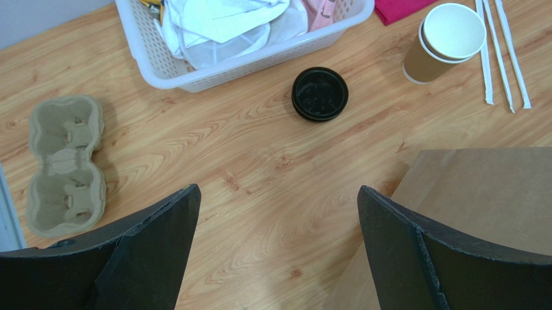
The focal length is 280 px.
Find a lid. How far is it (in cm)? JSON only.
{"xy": [319, 91], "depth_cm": 46.1}
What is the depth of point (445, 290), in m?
0.071
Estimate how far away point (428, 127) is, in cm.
46.9
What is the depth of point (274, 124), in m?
0.472
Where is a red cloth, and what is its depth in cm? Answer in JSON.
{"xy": [388, 13], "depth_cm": 50.8}
